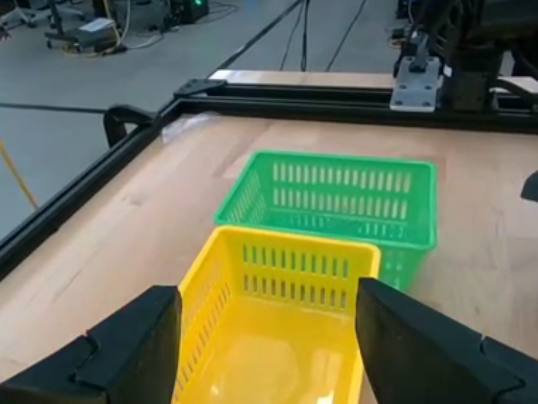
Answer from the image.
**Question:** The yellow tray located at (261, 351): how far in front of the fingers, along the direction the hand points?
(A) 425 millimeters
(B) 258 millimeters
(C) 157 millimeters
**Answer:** C

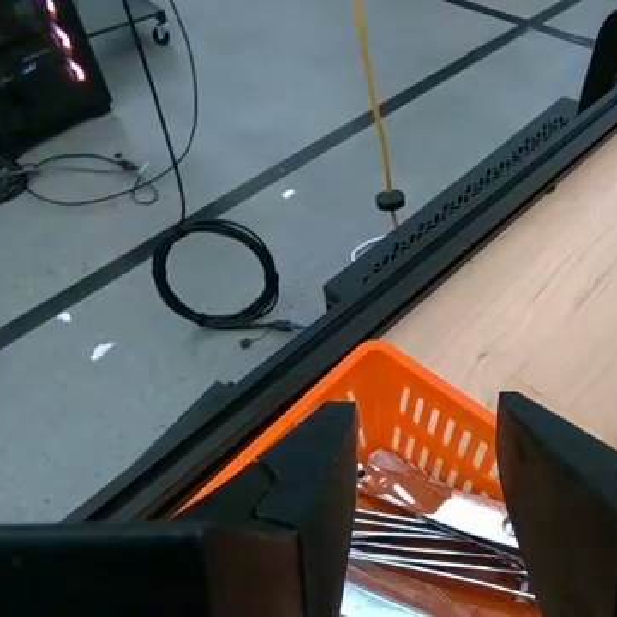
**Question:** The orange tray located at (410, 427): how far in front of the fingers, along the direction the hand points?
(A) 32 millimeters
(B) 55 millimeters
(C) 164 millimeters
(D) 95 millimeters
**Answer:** D

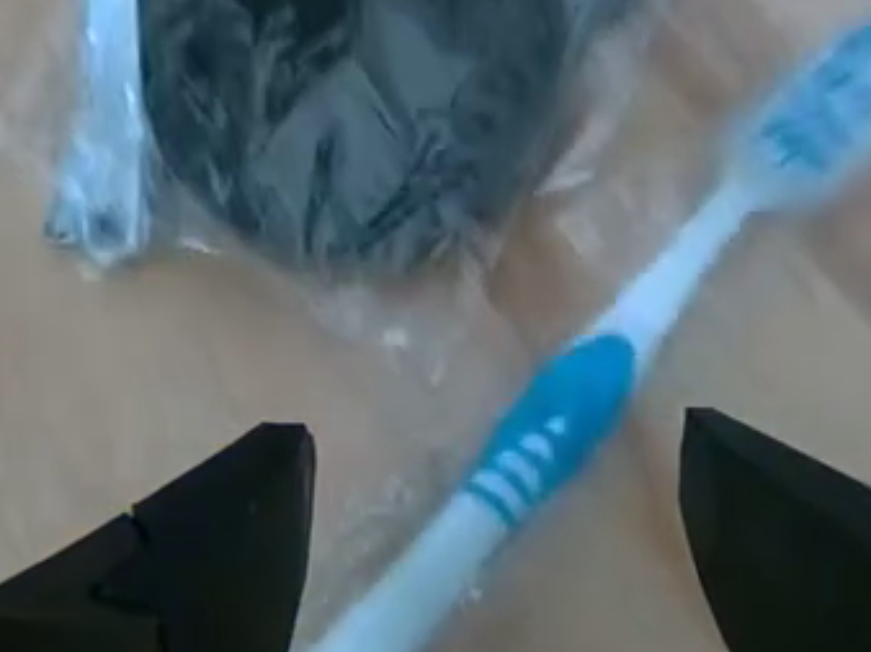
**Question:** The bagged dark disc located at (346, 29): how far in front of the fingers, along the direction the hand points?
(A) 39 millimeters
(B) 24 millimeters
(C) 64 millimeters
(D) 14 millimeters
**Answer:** C

